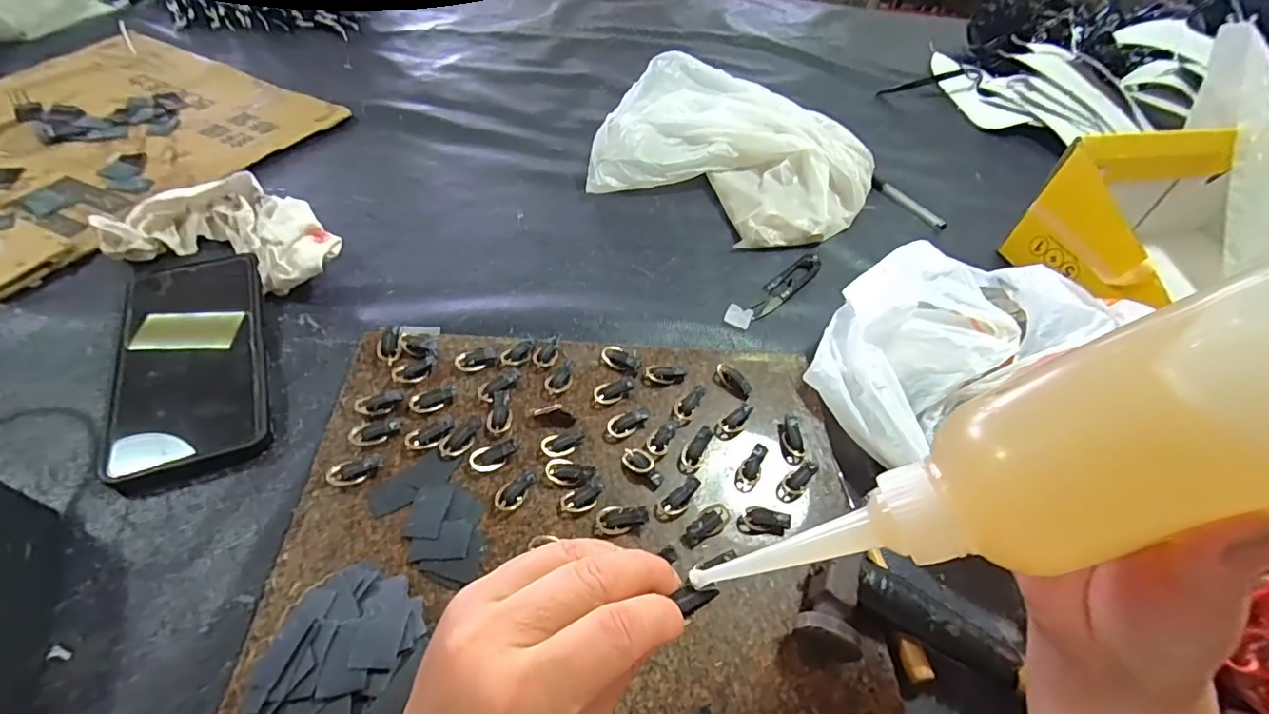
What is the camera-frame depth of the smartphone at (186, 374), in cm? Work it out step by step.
Edge pixels: (186, 262), (186, 478)
True size across the line of sight ≈ 13.1 cm
Apparent size = 478 − 262 = 216 px
Focal length ≈ 530 px
Depth = focal length × true size / apparent size = 530 × 13.1 / 216 = 32.1 cm
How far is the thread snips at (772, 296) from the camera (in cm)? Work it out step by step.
Edge pixels: (725, 324), (820, 260)
True size across the line of sight ≈ 9.3 cm
Apparent size = √((820 − 725)² + (324 − 260)²) = 115 px
Depth = focal length × true size / apparent size = 530 × 9.3 / 115 = 42.9 cm
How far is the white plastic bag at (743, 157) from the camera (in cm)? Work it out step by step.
Edge pixels: (609, 114), (862, 209)
True size across the line of sight ≈ 27.5 cm
Apparent size = √((862 − 609)² + (209 − 114)²) = 270 px
Depth = focal length × true size / apparent size = 530 × 27.5 / 270 = 54.0 cm
